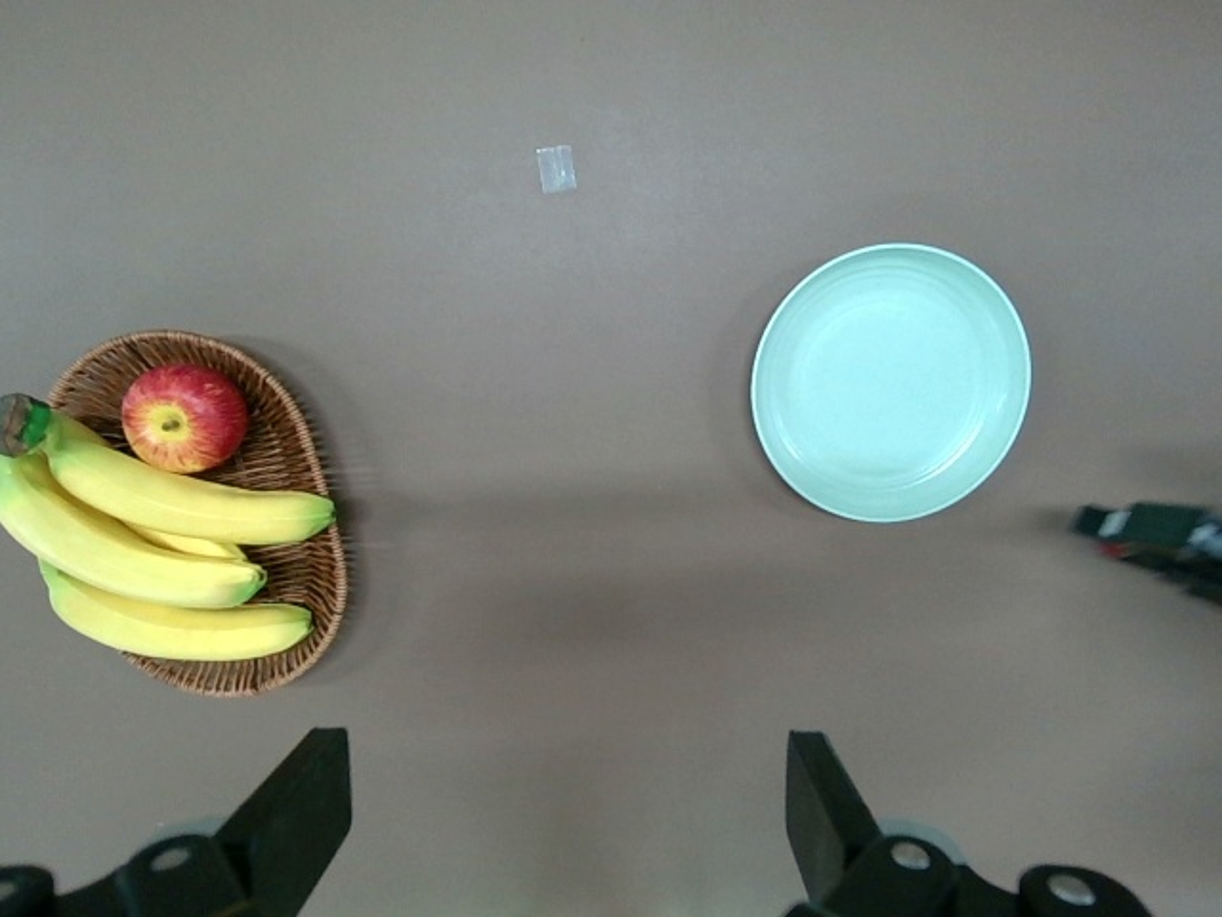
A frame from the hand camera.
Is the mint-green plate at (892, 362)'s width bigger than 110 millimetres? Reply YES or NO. YES
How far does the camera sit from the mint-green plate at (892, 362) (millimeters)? 533 millimetres
